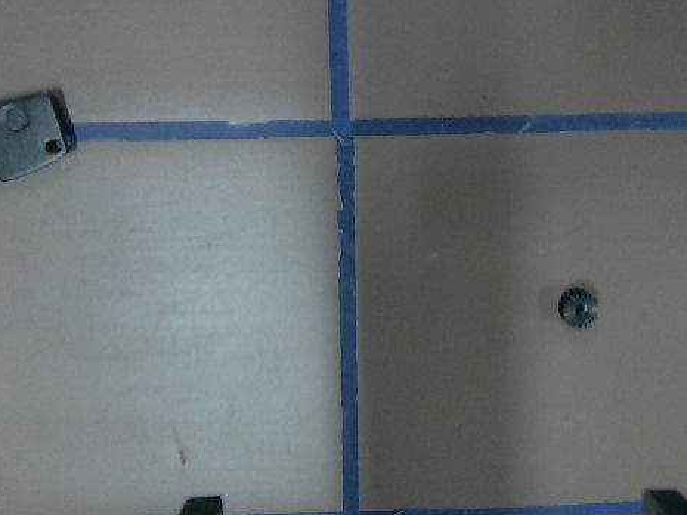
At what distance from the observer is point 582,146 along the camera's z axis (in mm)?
383

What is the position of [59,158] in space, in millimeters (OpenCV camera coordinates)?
(-155, -54, 382)

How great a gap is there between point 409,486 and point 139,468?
16.9 cm

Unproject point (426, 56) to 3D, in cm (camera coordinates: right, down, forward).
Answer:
(4.5, -11.0, 37.5)

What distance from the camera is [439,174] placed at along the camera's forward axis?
38.8 centimetres

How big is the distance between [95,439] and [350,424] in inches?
6.17

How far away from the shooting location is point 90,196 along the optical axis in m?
0.395

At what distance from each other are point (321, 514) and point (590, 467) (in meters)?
0.172

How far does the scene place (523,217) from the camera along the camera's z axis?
392 mm

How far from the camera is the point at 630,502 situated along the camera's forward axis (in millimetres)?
430

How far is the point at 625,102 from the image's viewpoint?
378mm

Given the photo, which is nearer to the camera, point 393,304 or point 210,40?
point 210,40

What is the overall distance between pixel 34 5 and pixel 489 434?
35.7 cm

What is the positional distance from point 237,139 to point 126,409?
178 millimetres

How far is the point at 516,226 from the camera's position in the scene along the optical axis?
39.4 cm

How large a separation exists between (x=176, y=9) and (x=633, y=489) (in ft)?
1.300

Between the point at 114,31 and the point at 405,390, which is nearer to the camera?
the point at 114,31

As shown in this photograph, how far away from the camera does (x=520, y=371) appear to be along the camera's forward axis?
1.353 feet

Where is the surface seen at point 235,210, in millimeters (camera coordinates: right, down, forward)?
(-61, -27, 395)

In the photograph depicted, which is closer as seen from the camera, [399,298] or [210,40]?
[210,40]

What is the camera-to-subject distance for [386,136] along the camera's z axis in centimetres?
38.4
